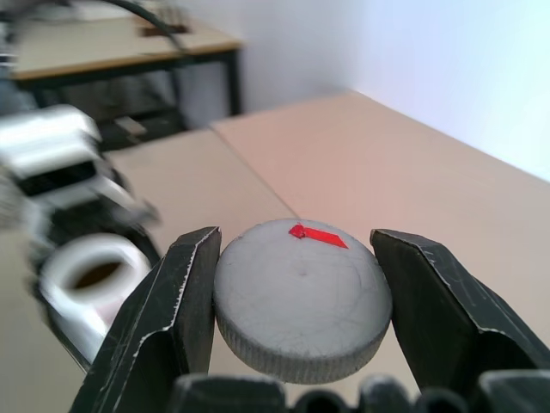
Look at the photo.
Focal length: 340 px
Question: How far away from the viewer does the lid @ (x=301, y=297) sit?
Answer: 8.2 centimeters.

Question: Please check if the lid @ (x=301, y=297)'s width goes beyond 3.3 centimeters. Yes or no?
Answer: Yes.

